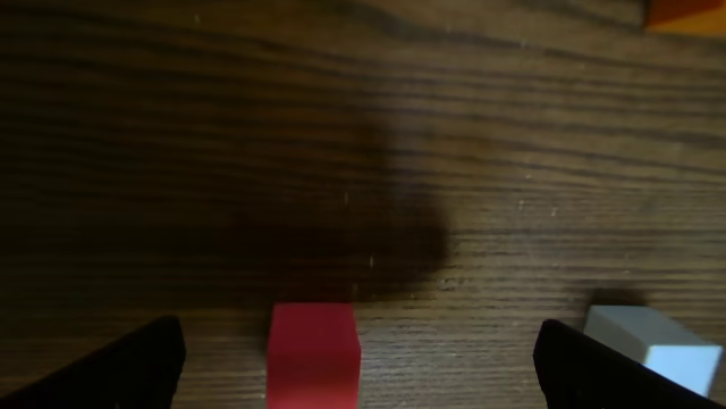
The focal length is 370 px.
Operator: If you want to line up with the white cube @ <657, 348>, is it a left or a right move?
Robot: Right.
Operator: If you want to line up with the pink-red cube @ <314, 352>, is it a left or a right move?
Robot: Left.
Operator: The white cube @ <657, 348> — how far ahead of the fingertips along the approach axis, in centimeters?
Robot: 1.9 cm.
